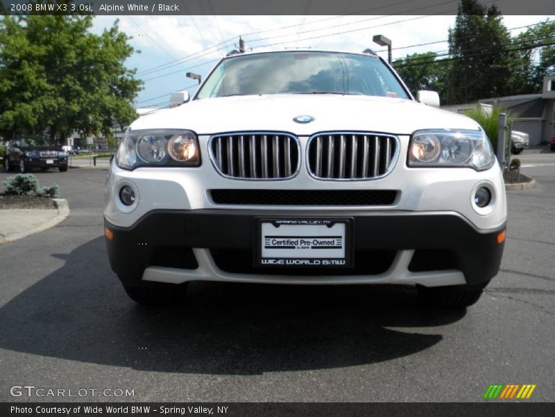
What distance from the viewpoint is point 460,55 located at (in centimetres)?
6244

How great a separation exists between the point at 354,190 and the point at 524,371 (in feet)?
3.87

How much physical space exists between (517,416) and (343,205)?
1.15 m

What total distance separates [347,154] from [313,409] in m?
1.18

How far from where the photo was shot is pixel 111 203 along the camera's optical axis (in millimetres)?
2637

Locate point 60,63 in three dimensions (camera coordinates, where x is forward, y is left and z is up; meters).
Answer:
(25.09, 10.89, 7.25)

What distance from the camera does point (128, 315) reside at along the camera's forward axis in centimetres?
316

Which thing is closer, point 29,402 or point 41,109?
point 29,402

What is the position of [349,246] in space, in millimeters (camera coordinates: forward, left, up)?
(2342, -336, -177)

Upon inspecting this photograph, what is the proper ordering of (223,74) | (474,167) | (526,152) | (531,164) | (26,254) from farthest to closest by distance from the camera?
(526,152) → (531,164) → (26,254) → (223,74) → (474,167)

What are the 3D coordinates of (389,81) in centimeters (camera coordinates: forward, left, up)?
(399, -89, 101)

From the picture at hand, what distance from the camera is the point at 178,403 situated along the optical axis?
6.91 feet

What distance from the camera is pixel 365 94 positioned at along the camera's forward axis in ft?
12.3

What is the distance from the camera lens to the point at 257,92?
3773 millimetres

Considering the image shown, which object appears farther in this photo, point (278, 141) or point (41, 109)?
point (41, 109)

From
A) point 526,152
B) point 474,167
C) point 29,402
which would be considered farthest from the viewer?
point 526,152

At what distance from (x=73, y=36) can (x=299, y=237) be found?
26605 millimetres

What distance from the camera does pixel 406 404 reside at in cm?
210

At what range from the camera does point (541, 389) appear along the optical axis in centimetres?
222

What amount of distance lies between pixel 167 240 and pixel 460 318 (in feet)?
6.12

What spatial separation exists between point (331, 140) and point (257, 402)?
4.11 ft

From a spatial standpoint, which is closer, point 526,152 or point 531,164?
point 531,164

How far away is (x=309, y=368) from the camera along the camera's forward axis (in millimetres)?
2426
